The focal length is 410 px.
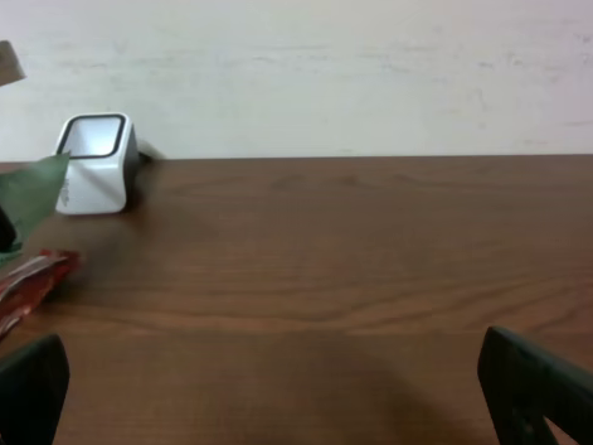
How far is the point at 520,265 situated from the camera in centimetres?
39.4

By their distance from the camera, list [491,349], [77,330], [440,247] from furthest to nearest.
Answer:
[440,247] > [77,330] > [491,349]

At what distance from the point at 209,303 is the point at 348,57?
37.5 cm

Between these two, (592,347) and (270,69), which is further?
(270,69)

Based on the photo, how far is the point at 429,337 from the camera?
316mm

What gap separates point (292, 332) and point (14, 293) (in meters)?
0.223

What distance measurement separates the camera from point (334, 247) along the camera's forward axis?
41.5 cm

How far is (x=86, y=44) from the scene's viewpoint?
1.689 feet

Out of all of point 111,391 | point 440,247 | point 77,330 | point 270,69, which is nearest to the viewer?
point 111,391

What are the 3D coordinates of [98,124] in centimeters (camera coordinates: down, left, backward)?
(-12.1, 24.4, -48.5)

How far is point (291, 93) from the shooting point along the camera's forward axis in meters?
0.561

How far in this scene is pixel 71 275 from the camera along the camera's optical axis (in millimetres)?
371

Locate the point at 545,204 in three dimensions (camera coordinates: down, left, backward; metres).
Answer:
(-0.021, -0.289, -0.495)

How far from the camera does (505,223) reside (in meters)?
0.458

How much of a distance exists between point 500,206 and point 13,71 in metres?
0.489

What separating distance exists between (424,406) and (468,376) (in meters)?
0.043

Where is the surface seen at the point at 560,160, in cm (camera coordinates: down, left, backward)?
(-8.9, -37.7, -60.9)

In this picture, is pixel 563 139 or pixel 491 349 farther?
pixel 563 139

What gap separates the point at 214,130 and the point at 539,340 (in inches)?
18.03

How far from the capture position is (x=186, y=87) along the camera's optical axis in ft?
1.805

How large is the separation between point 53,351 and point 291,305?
26.5 centimetres

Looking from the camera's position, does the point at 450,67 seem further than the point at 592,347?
Yes

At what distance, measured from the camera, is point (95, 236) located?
0.426m
